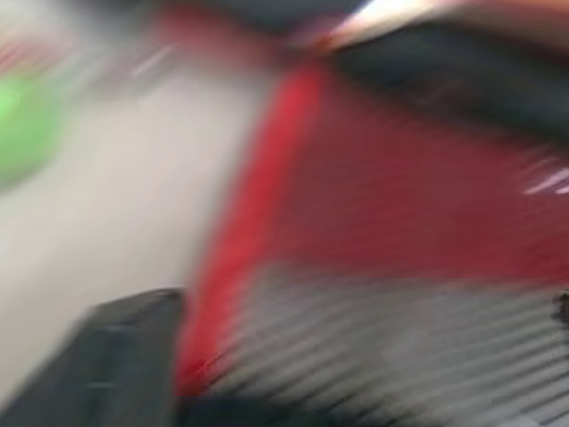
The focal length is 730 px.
viewer distance to pixel column 505, row 177 (centimeters)	20.7
pixel column 382, row 37 vs pixel column 509, row 172 closest	pixel column 509, row 172
which farther pixel column 468, row 335 vs pixel column 225, row 89	pixel column 225, row 89
